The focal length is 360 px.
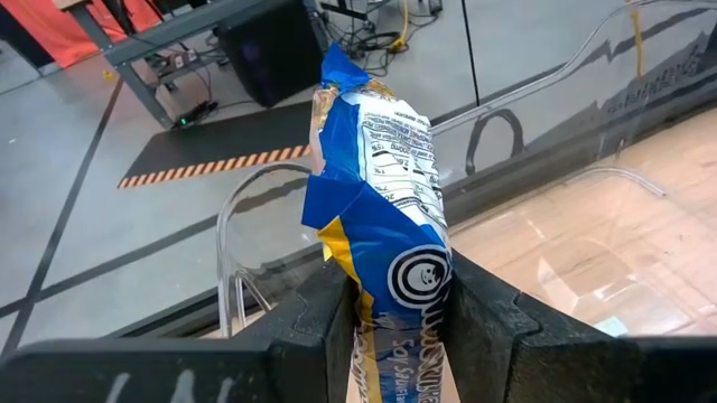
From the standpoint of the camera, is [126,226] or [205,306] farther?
[126,226]

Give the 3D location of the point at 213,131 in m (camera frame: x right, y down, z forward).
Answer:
(-0.861, -0.429, 2.106)

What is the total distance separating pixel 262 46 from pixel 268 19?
0.455 ft

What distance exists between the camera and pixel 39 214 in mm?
2021

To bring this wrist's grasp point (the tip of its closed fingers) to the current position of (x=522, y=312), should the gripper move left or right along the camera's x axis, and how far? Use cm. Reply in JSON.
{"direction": "right", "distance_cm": 1.9}

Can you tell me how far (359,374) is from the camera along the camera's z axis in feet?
0.34

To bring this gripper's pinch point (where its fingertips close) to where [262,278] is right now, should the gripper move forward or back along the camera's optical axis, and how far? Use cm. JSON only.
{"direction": "forward", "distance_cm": 12.5}

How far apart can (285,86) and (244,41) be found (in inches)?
12.61

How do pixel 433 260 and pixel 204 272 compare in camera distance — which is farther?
pixel 204 272

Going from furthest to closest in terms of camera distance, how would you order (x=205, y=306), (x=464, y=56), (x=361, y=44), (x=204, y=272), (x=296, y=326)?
(x=361, y=44)
(x=464, y=56)
(x=204, y=272)
(x=205, y=306)
(x=296, y=326)

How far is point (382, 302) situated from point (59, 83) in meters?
4.66

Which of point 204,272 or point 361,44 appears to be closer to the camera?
point 204,272

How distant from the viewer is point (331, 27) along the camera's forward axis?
261.7 cm

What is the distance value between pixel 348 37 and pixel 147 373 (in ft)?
8.61

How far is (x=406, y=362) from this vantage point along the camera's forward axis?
97mm

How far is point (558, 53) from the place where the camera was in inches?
71.68

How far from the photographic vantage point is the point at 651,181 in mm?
229

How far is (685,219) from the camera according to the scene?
0.21 m

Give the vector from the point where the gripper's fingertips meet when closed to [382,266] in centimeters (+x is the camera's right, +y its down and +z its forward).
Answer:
(-0.5, -0.5, -3.0)

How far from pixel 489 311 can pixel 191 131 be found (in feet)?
7.89

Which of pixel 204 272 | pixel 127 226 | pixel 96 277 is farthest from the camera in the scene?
pixel 127 226

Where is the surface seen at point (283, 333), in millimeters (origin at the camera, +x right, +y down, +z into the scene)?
(-13, 21, 59)

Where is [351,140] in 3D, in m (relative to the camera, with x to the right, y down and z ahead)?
(-0.003, -0.017, 0.094)

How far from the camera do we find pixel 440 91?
6.049 ft

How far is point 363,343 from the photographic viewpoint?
0.09 meters

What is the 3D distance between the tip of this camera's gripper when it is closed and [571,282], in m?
0.14

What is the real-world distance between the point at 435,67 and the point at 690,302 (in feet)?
6.60
